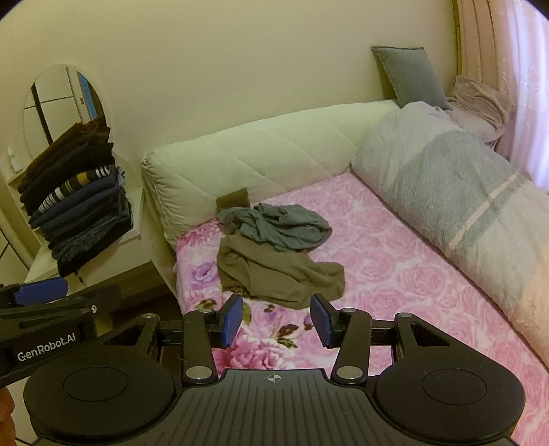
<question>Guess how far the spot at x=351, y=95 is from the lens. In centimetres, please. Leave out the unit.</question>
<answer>111.9</answer>
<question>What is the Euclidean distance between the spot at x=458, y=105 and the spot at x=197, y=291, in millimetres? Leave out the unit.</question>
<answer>1808</answer>
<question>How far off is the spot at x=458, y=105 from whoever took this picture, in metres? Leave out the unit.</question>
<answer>1.196</answer>
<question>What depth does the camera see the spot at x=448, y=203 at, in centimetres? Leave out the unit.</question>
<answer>66.3</answer>
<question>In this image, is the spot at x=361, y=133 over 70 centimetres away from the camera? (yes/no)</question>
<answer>yes</answer>
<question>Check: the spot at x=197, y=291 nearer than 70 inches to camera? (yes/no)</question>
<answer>yes</answer>
